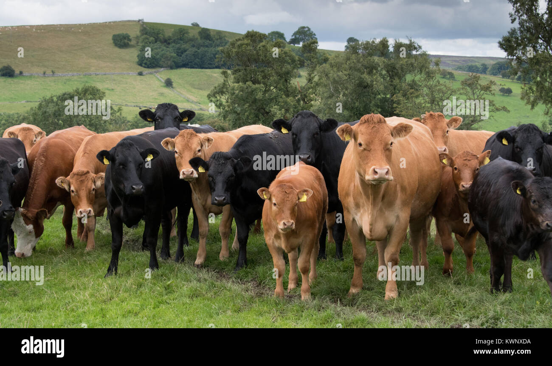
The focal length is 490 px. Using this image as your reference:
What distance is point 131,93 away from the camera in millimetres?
64250

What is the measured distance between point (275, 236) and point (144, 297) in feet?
6.71

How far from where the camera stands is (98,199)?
9.48 metres

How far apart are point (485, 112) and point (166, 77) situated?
153 ft

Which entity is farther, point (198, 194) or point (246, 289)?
point (198, 194)

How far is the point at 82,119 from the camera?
43.2 m

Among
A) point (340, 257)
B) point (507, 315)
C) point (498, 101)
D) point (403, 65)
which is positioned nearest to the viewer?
point (507, 315)

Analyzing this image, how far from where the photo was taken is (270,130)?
12.5 meters

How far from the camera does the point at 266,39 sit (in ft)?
158

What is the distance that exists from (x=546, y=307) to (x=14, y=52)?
280ft

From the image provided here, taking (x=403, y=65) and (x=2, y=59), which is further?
(x=2, y=59)

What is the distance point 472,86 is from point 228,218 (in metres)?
41.0

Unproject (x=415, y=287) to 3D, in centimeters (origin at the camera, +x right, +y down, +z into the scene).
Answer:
(198, 149, 696)

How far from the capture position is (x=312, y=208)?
7098 millimetres

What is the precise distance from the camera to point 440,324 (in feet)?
18.7

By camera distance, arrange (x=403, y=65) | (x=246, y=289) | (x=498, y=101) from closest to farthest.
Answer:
(x=246, y=289), (x=403, y=65), (x=498, y=101)

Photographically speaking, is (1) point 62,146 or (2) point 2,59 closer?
(1) point 62,146

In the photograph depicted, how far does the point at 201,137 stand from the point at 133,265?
103 inches

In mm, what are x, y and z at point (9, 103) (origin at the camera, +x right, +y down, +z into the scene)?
(-29709, -8839, 54438)

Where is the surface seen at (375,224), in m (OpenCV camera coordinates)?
(1.33, 0.55, 6.48)

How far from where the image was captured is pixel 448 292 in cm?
656

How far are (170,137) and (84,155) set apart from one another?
1.65 metres

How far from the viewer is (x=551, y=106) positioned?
113ft
